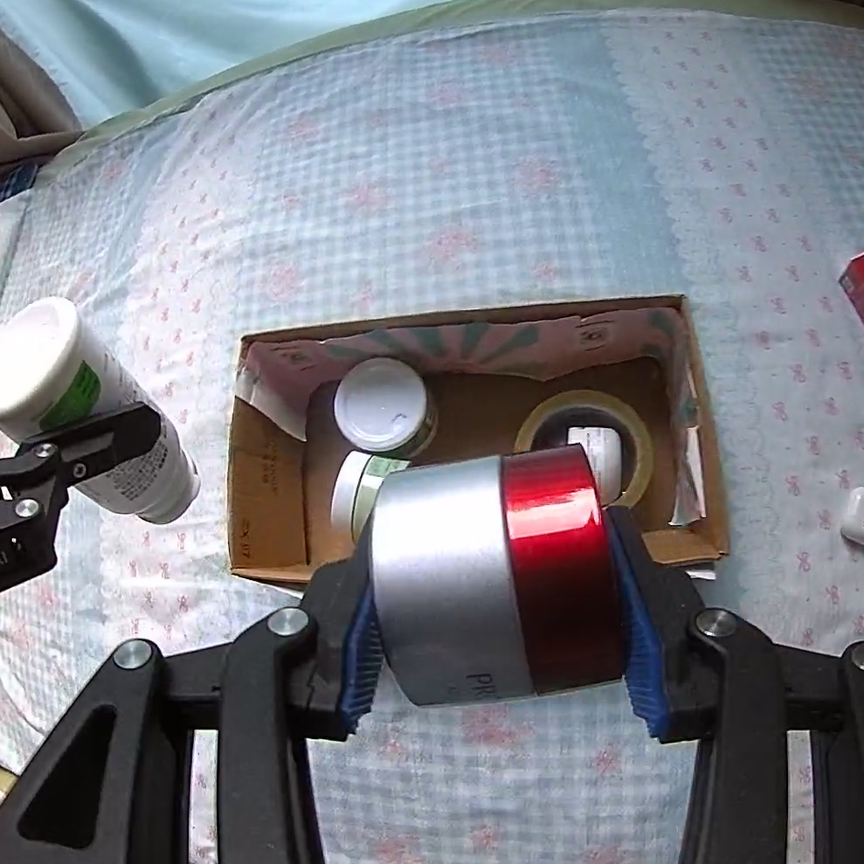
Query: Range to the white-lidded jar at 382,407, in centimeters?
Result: 37.1 cm
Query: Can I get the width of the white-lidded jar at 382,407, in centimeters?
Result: 7.5 cm
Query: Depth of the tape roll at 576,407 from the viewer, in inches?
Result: 14.4 in
